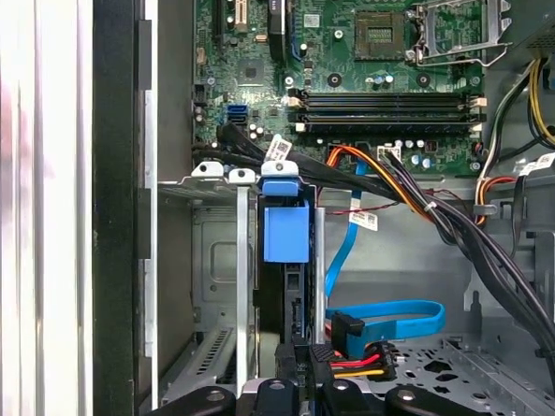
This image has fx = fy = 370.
### how far away is the point at x=208, y=127 from the camera in this shot
a. 668 millimeters b. 149 millimeters c. 1413 millimeters d. 315 millimeters
d.

### At what distance from the camera does the point at x=520, y=345 appear?
a. 262 millimeters b. 395 millimeters
a.

### Could you tell me how far apart the point at x=486, y=141 and the point at x=306, y=220 really are?
a. 228 millimeters b. 115 millimeters
a.

### What's the z-distance of the point at x=385, y=262 from the camera?
a. 628 millimeters b. 1189 millimeters c. 2251 millimeters d. 332 millimeters
d.

